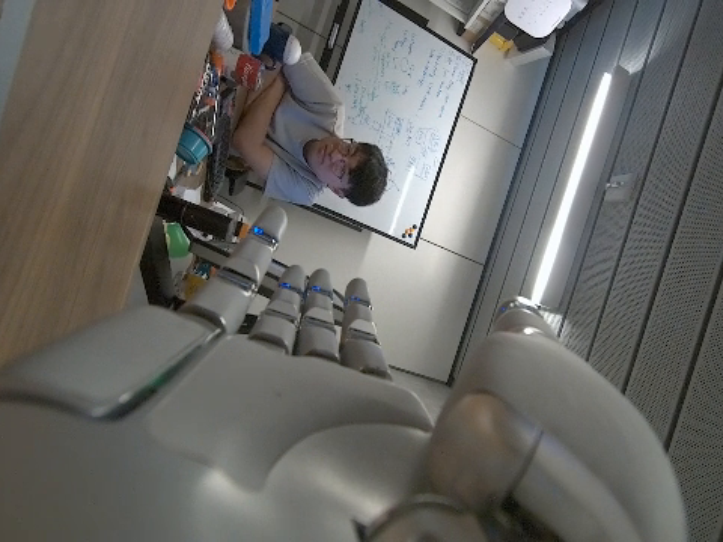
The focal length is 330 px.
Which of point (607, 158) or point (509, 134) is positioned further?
point (509, 134)

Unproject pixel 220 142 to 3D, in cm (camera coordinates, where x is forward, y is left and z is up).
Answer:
(91.9, 36.3, 31.1)

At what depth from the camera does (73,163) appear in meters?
0.292

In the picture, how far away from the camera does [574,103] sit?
6.377ft

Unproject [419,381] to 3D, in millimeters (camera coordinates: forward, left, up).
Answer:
(2187, -397, -685)

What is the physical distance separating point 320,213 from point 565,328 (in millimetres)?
1416

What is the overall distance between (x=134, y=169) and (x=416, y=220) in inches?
67.20

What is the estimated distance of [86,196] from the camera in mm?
321

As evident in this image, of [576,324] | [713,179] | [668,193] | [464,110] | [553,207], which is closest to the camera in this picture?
[713,179]

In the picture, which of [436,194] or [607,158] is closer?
[607,158]

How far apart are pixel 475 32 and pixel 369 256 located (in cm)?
152.1

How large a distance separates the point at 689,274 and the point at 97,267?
5.507 ft

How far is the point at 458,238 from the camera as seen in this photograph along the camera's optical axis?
2.247 m

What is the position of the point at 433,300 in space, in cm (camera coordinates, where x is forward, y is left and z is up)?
(223.3, -49.8, -18.6)

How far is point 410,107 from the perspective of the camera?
1937 mm

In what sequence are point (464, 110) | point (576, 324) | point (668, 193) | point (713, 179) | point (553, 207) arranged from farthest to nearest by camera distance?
point (464, 110) > point (553, 207) > point (576, 324) > point (668, 193) > point (713, 179)

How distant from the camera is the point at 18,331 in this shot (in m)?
0.291

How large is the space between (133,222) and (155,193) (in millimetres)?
51

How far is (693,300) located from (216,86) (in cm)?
162.4

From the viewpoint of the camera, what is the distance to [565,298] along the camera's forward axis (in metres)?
1.614

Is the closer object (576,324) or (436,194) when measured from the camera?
(576,324)

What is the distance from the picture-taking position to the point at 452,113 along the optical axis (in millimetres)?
1977

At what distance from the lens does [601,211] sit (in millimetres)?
1553
